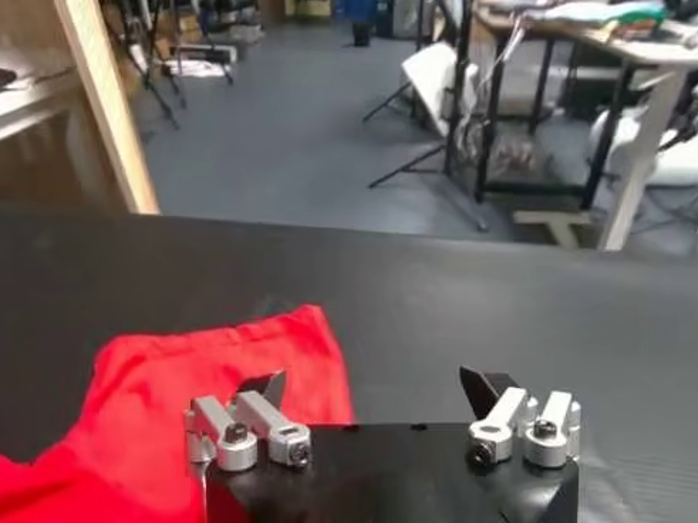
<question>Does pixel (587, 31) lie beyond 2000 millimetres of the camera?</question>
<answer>no</answer>
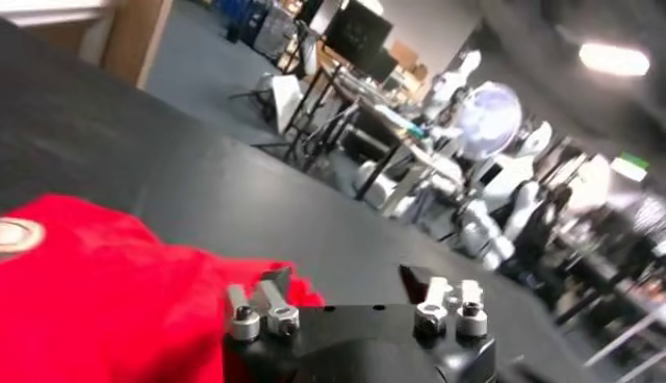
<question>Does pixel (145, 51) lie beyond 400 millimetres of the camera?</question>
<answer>yes</answer>
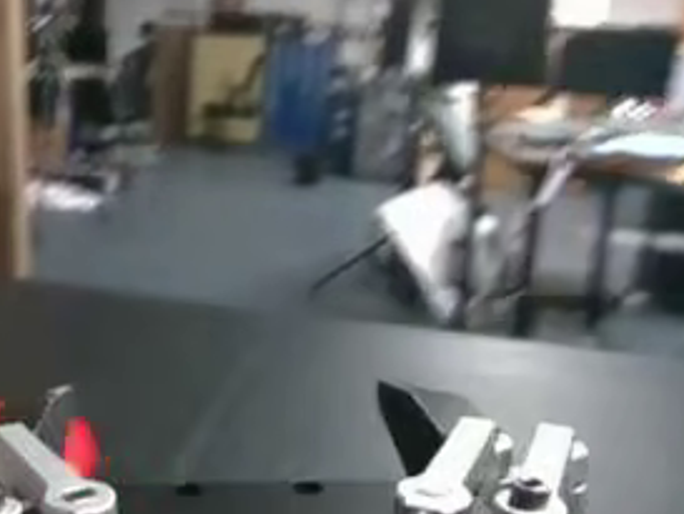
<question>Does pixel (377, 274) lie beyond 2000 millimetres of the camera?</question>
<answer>yes</answer>
